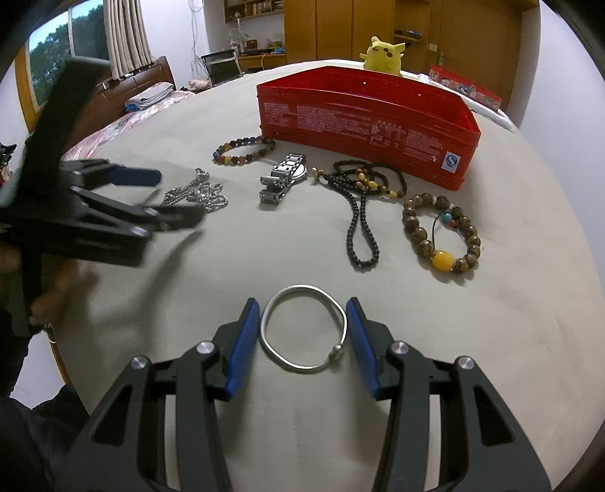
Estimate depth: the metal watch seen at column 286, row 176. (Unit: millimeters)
Approximately 190 mm.

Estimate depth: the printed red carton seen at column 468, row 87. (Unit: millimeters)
Approximately 470 mm.

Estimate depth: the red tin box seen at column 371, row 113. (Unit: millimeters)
Approximately 186 mm.

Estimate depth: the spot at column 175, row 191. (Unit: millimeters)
Approximately 198 mm.

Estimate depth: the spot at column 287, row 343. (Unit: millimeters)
Approximately 114 mm.

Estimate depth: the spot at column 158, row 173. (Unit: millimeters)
Approximately 196 mm.

